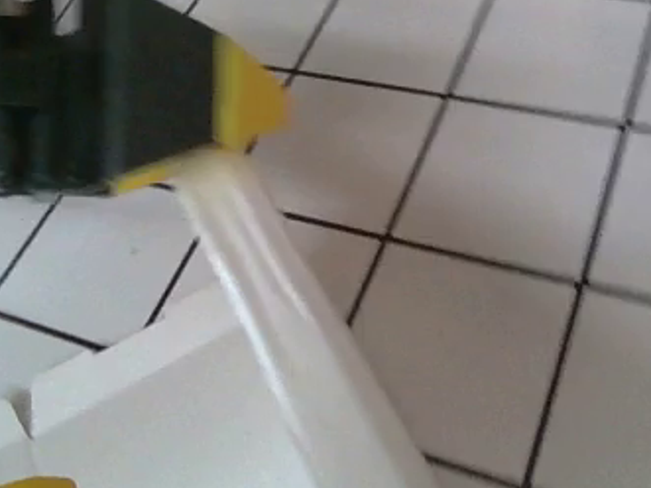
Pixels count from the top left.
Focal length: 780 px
I want to know how far pixel (6,65) is from the camera. 9.2 inches.
What's the z-distance of pixel (410,83) from the camera? 17.8 inches.
Need depth of pixel (561,44) from the camera. 17.5 inches.
Of pixel (349,117) and pixel (280,93), which is a longer way from the camera? Pixel (349,117).
